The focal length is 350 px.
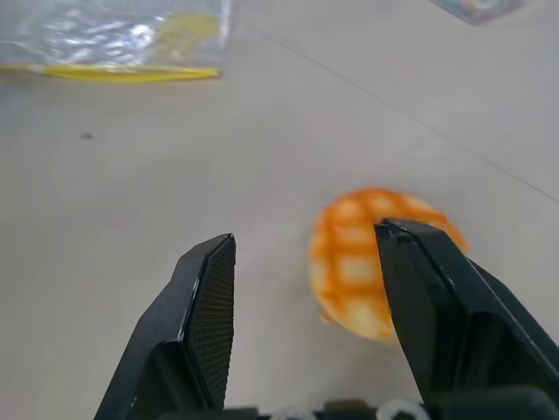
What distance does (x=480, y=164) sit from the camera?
24.9 centimetres

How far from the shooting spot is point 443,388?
0.067 meters

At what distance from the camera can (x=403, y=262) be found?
7.8 centimetres

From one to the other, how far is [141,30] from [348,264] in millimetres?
306

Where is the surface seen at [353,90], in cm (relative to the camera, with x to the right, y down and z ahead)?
(6.8, -10.2, 29.4)

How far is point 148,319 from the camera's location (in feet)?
0.211

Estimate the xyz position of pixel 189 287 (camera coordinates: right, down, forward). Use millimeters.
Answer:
(-17, 16, 70)

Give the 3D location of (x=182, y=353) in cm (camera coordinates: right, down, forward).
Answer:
(-1.6, 2.6, 6.0)

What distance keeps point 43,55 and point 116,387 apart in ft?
1.183

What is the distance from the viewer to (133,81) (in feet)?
0.989

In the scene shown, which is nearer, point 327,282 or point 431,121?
point 327,282

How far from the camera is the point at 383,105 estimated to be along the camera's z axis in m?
0.284

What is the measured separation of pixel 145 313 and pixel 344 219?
142 mm

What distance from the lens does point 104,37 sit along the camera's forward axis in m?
0.328

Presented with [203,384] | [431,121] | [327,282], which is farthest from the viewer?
[431,121]

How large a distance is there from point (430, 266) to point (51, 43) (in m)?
0.387

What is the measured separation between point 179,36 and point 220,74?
6.7 cm

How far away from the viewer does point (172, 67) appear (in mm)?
307

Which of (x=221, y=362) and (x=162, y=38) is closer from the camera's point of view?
(x=221, y=362)

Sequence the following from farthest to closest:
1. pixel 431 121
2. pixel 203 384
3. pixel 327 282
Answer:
pixel 431 121 → pixel 327 282 → pixel 203 384

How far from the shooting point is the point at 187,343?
0.198 feet

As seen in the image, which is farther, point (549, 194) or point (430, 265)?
point (549, 194)
